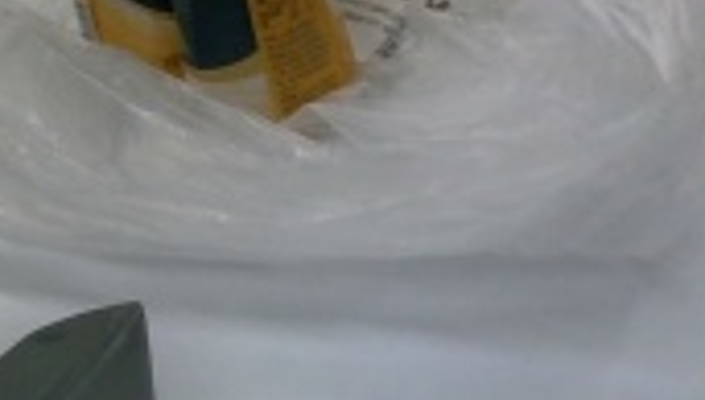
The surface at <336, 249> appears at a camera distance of 0.27 m.
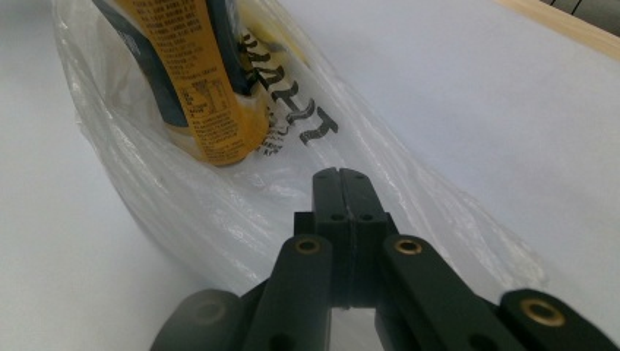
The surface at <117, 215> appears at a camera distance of 0.18 m.
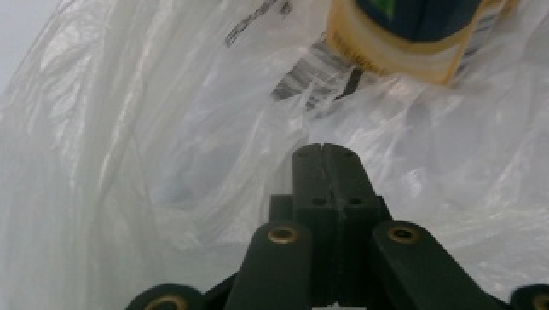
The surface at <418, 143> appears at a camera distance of 0.13 m.
